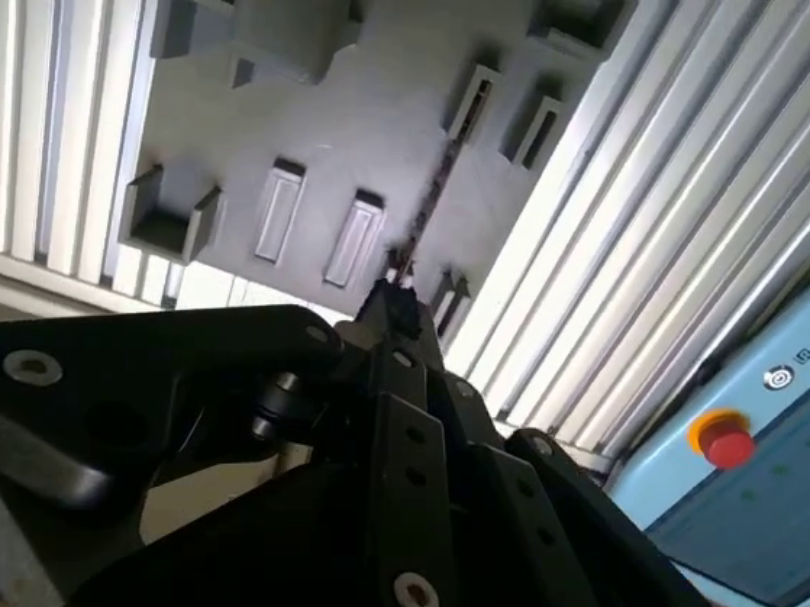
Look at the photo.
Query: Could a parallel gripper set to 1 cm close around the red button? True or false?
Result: false
